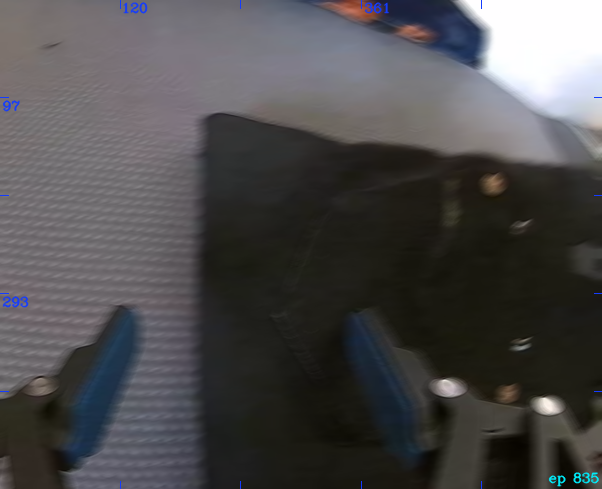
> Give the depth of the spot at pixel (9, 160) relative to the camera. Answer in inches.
approx. 6.0 inches
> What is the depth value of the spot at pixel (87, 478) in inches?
approx. 4.4 inches
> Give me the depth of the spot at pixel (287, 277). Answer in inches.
approx. 6.7 inches
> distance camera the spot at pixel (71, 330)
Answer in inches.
approx. 5.4 inches
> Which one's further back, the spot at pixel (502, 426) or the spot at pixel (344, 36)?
the spot at pixel (344, 36)
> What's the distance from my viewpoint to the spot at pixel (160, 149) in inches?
approx. 7.8 inches
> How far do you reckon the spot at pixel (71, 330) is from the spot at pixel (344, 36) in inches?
approx. 15.0 inches
